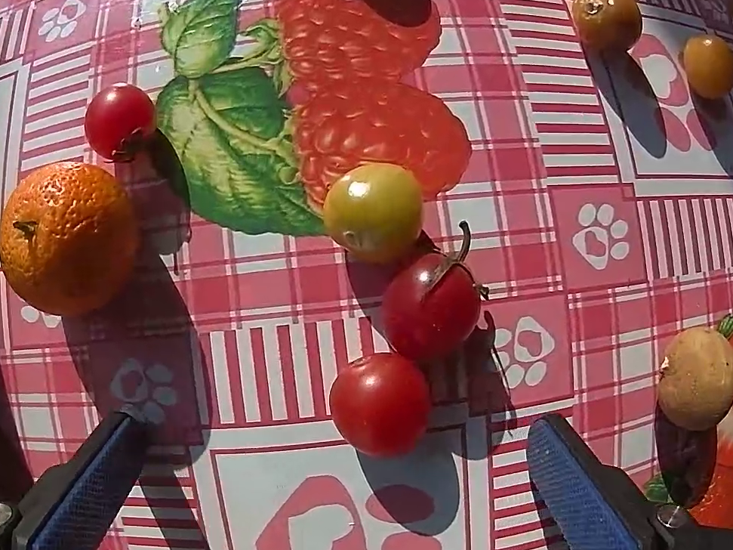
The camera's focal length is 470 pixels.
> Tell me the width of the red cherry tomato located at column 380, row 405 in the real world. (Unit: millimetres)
22mm.
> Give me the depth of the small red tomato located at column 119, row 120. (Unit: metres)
0.100m.
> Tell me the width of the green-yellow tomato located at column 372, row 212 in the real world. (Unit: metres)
0.021m.
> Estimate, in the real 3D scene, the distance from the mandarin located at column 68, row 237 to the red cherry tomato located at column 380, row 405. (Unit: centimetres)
7.3cm.
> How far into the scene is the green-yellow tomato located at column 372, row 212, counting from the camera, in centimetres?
9.5cm.
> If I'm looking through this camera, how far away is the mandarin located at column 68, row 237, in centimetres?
8.5cm.
